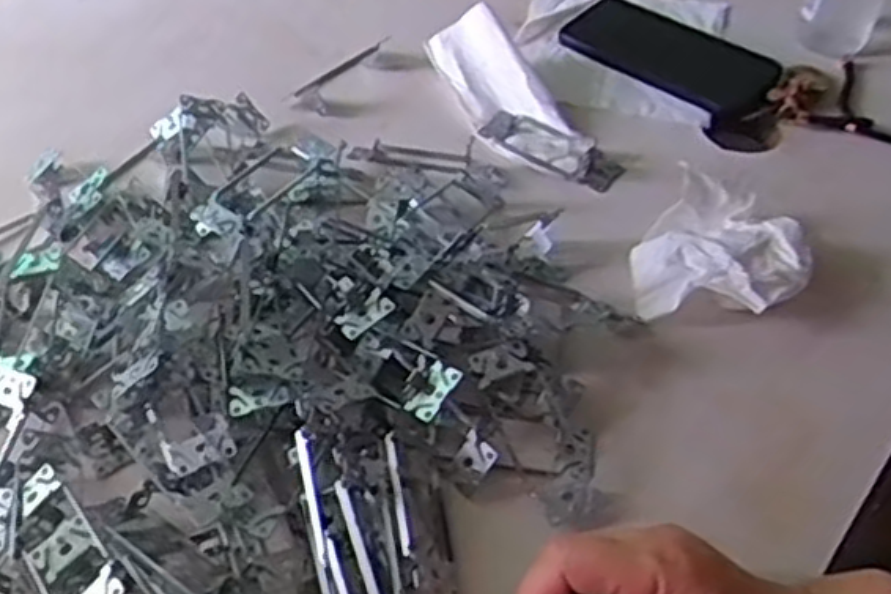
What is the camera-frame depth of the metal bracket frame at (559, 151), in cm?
69.7
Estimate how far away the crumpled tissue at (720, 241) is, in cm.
61.0
